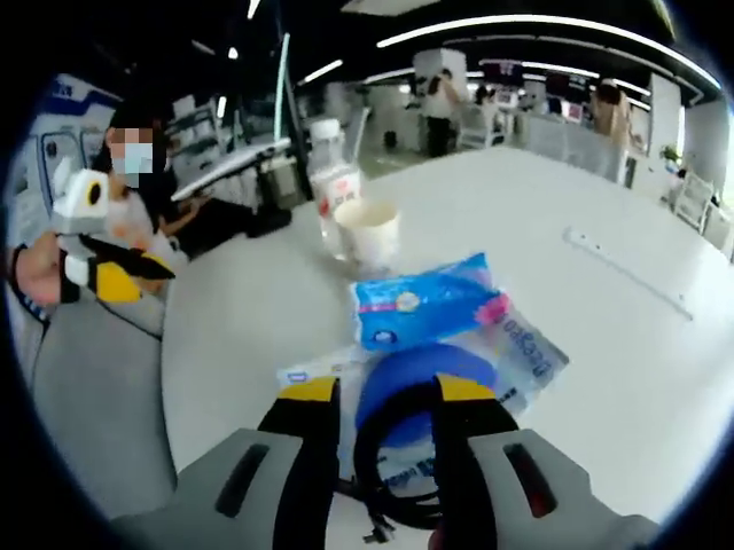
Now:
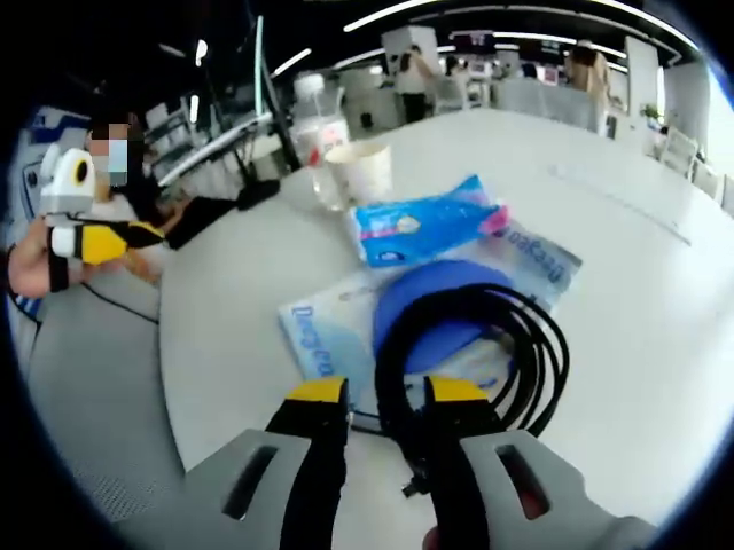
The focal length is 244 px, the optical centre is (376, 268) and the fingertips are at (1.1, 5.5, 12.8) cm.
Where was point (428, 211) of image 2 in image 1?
[429, 288]
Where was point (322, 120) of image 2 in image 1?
[336, 171]
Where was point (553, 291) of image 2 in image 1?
[534, 386]
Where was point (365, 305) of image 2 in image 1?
[354, 379]
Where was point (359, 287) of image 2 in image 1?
[351, 360]
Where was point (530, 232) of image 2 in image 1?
[526, 321]
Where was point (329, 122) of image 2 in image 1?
[343, 173]
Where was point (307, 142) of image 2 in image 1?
[319, 190]
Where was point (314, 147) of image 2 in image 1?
[325, 197]
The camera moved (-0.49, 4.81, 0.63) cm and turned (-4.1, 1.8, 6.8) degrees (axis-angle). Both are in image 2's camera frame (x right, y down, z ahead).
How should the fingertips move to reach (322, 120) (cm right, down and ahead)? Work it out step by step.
In image 1: (336, 171)
Lens distortion: too large to triangulate
Depth by eye ≈ 22.7 cm
Right of the camera ≈ -5.9 cm
Down from the camera ≈ -16.2 cm
From the fingertips = (right, down, depth) − fingertips = (-5.9, -16.2, 22.7) − (1.1, 5.5, 12.8) = (-7.0, -21.7, 9.9) cm
Is that point where the fingertips would close? no
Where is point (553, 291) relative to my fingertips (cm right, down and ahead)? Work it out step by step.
In image 1: (534, 386)
Lens distortion: too large to triangulate
Depth by eye ≈ 14.3 cm
Right of the camera ≈ 12.9 cm
Down from the camera ≈ 1.7 cm
From the fingertips = (right, down, depth) − fingertips = (12.9, 1.7, 14.3) − (1.1, 5.5, 12.8) = (11.8, -3.8, 1.5) cm
Is that point where the fingertips would close? no
